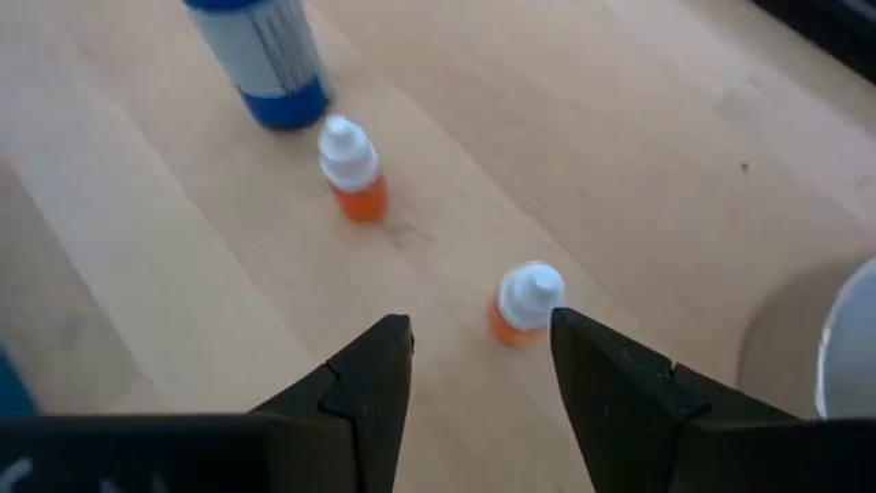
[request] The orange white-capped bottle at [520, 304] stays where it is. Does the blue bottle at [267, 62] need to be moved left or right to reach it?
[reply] Right
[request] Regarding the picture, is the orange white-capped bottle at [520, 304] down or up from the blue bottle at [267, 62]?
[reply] Down
